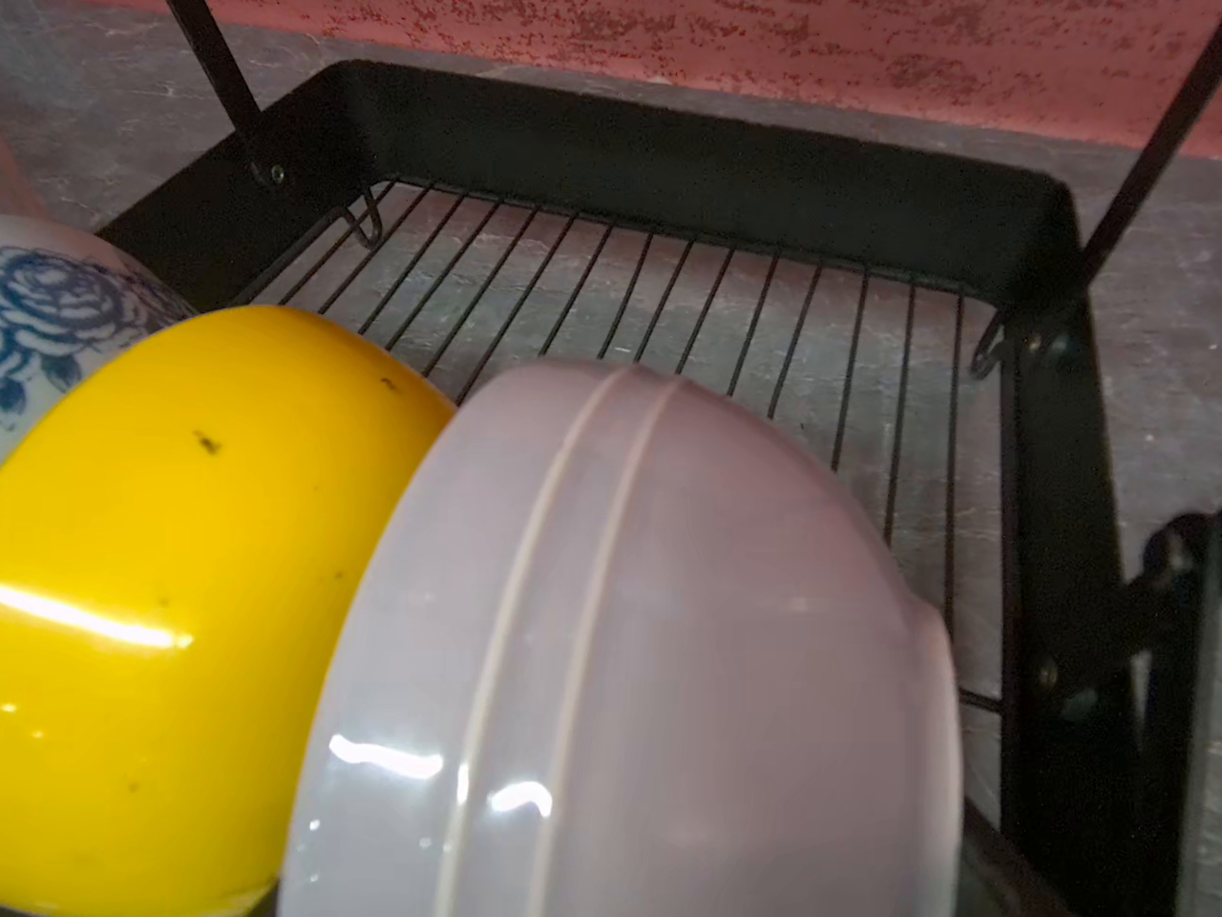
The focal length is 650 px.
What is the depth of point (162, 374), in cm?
10.0
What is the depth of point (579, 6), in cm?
40.9
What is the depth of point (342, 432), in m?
0.106
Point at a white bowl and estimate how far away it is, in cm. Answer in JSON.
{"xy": [580, 688], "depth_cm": 6.0}
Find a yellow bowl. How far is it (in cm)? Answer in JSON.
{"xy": [141, 588], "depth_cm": 8.3}
